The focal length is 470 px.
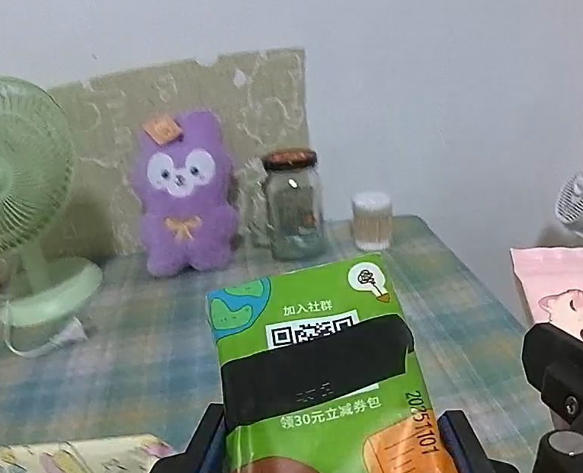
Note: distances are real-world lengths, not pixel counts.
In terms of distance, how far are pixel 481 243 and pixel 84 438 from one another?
71.2 cm

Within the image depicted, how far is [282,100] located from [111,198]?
0.296 meters

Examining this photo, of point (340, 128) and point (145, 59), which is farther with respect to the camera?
point (340, 128)

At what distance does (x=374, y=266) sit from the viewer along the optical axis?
0.417 ft

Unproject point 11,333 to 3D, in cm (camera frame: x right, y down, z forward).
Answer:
(-37.7, 11.5, 53.6)

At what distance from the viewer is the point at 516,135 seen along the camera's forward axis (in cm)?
73.4

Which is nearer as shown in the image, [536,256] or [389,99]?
[536,256]

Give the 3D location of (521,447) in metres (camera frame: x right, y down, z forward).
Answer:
(0.178, 0.161, 0.305)

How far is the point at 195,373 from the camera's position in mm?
438

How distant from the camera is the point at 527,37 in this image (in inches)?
26.26

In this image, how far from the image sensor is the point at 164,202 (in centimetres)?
60.7

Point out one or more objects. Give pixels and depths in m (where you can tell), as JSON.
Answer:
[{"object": "cotton-swab tub", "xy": [373, 220], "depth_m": 0.627}, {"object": "checked table", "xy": [145, 342], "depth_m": 0.496}, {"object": "purple plush toy", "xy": [187, 197], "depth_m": 0.605}, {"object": "glass jar", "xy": [293, 205]}, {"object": "green tissue pack", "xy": [320, 410], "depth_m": 0.098}, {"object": "cartoon-printed box", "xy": [23, 452], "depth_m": 0.229}]

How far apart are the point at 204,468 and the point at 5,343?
56.2 cm

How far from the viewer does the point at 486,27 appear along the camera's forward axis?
65.6 cm

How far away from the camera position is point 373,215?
0.624 metres

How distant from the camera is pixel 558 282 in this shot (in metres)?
0.134

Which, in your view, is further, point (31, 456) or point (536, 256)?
point (31, 456)

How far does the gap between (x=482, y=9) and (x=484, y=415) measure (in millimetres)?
613
